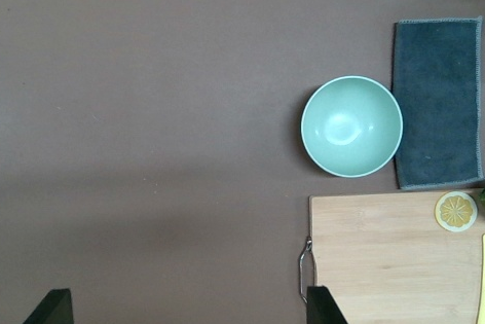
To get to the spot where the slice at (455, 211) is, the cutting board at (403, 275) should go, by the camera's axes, 0.071 m to the right, 0.095 m up and 0.009 m back.
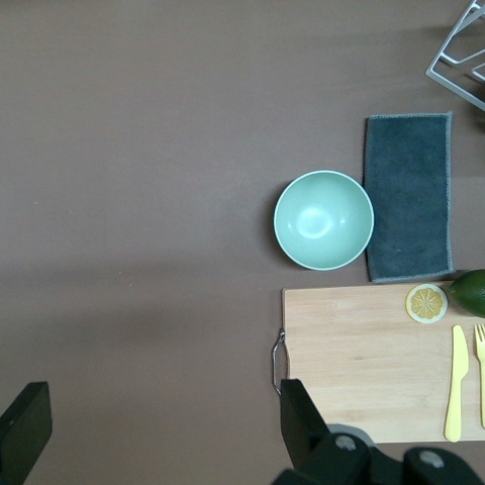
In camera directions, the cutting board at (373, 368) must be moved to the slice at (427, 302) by 0.074 m to the right, 0.097 m up and 0.009 m back.
